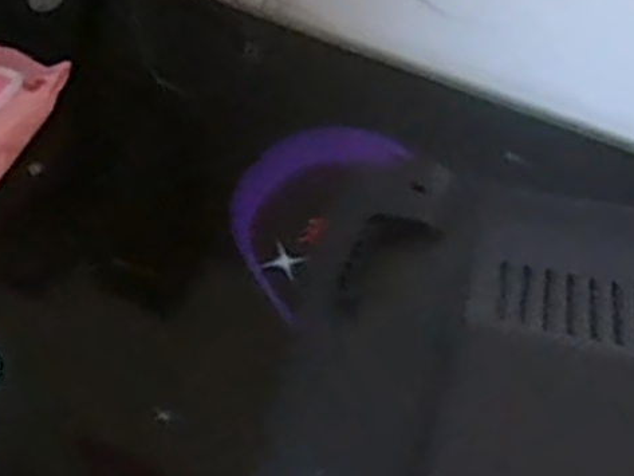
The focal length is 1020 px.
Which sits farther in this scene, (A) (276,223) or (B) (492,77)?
(B) (492,77)

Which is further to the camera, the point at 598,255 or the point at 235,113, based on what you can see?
the point at 235,113

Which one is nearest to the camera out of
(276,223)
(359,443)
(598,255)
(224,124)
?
(359,443)

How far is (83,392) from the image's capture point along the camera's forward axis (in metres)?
0.618

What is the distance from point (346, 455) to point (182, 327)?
6.66 inches

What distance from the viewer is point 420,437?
1.753 feet

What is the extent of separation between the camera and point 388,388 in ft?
1.824

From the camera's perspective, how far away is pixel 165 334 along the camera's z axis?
654 mm

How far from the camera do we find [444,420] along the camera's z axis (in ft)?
1.751

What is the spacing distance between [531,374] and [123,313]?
0.890 feet

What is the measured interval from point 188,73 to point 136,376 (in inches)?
10.14

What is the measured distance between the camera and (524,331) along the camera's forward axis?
21.83 inches

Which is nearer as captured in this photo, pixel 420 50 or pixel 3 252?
pixel 3 252

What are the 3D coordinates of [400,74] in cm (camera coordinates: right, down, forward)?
(6.4, -12.6, 78.8)

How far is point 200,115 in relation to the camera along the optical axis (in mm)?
755

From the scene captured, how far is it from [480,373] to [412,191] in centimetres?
14.3

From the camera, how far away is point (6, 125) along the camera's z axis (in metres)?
0.690

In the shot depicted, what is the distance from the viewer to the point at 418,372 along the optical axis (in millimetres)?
554

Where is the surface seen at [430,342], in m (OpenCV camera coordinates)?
(0.061, 0.056, 0.557)

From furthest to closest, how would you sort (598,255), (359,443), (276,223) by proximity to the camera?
(276,223), (598,255), (359,443)

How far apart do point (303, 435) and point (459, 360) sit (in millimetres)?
94

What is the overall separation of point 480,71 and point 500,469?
35.7 cm

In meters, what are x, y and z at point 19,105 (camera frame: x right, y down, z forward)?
(-0.209, -0.093, 0.700)
